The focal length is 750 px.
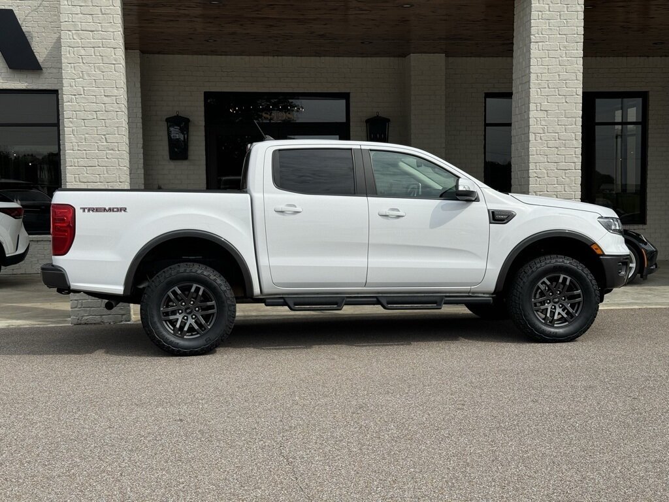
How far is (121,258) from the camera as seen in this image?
6.87 m

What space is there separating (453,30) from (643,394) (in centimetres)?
934

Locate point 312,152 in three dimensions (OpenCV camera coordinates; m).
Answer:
(-0.22, -0.97, 7.42)

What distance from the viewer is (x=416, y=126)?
15.5m

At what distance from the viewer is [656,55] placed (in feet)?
53.3

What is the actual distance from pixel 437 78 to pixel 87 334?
9.71 meters

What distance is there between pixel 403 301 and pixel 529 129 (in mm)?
3792

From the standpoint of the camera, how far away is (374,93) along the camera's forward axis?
52.2 feet

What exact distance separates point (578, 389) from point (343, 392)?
1.75m

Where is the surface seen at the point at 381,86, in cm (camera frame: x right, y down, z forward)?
(100, -348, 1591)

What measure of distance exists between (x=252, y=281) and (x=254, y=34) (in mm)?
7639

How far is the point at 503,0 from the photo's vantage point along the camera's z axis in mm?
11320

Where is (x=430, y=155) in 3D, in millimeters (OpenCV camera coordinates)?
(963, -956, 7496)

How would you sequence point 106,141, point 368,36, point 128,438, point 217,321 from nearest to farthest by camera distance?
1. point 128,438
2. point 217,321
3. point 106,141
4. point 368,36

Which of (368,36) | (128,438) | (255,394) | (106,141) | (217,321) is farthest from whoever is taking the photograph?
(368,36)

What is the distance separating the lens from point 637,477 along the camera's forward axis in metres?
3.86

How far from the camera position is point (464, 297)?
7434 millimetres

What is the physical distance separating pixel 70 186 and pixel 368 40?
7.02 m

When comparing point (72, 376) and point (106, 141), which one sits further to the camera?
point (106, 141)

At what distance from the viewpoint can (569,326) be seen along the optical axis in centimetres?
743

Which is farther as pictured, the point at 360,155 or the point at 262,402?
the point at 360,155

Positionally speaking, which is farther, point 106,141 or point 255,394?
point 106,141

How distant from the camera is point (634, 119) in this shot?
1673 centimetres
